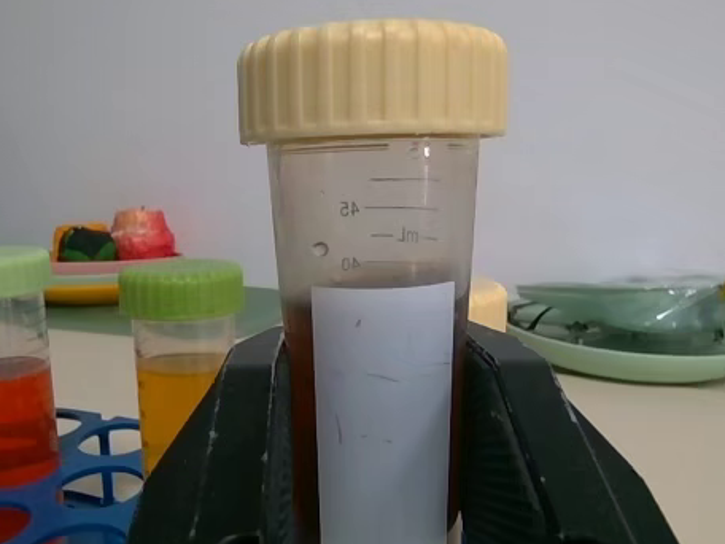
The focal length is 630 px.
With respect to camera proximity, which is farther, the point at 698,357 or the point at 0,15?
the point at 0,15

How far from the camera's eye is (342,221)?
0.248 ft

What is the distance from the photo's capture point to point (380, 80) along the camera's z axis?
0.228ft

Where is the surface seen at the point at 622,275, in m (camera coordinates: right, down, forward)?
(0.253, 0.004, 0.636)

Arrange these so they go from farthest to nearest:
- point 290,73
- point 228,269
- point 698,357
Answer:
point 698,357, point 228,269, point 290,73

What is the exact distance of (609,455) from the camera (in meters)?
0.07

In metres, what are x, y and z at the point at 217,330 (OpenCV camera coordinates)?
(-0.039, 0.015, 0.164)

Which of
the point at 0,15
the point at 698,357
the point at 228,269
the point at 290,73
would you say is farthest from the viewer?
the point at 0,15

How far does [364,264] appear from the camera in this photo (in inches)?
2.99

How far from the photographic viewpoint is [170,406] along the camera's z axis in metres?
0.17

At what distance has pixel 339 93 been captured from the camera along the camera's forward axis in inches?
2.75

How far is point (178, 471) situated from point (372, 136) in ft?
0.14

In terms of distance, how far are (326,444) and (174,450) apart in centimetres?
2.2

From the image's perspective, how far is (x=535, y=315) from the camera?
0.53m

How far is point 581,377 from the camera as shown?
0.46m

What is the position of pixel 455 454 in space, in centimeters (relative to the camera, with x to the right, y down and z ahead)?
(1.2, 2.4, 8.4)

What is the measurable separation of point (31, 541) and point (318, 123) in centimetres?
14.9

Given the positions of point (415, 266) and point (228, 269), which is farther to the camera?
point (228, 269)

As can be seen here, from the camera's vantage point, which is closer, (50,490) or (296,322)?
(296,322)

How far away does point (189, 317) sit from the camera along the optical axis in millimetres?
159

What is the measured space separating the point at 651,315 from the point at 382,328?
1.456 feet

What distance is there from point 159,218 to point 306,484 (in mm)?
674
